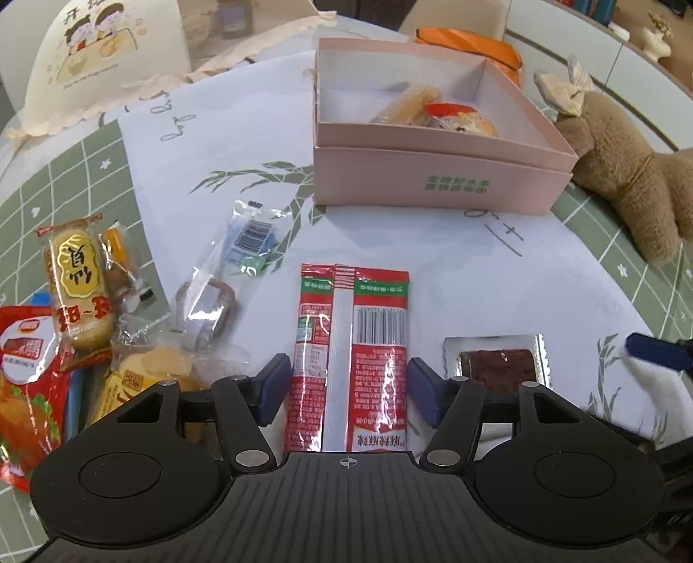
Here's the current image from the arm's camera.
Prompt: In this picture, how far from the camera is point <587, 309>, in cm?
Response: 19.8 centimeters, roughly.

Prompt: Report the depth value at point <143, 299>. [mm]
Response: Roughly 180 millimeters.

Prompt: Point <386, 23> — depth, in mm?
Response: Around 1187 millimeters.

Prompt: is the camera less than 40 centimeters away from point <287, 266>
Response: Yes.

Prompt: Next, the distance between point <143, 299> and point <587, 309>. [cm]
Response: Looks like 31.5 centimeters.

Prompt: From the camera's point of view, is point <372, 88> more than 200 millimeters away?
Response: Yes.

